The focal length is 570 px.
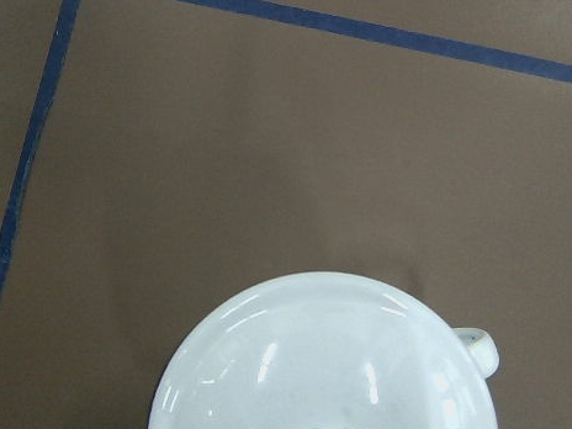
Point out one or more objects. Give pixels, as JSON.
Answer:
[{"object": "lid", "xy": [327, 372]}]

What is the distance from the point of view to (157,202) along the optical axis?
30.6 centimetres

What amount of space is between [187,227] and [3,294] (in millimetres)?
103

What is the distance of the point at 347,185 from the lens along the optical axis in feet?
0.998

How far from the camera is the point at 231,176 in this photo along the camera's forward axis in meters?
0.306

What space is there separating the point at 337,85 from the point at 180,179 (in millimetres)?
98

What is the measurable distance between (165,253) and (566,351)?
21.4cm

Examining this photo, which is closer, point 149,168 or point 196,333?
point 196,333

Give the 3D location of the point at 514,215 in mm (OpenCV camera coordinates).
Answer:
(120, 0, 301)

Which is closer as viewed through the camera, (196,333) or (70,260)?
(196,333)

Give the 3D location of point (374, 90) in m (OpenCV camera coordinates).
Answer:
(0.047, -0.067, 0.306)

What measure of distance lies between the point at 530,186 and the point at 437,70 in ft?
0.259

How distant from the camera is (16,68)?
31.1cm

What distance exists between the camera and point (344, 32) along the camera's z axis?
1.011ft

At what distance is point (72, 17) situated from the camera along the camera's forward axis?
0.312 meters

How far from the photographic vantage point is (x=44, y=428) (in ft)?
0.988

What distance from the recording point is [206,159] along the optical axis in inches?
12.07
